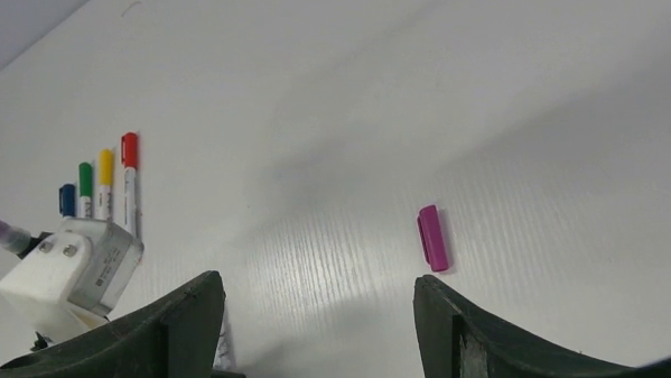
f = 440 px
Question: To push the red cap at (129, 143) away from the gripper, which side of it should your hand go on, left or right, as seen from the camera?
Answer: right

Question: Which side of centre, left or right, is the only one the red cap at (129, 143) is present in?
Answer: left

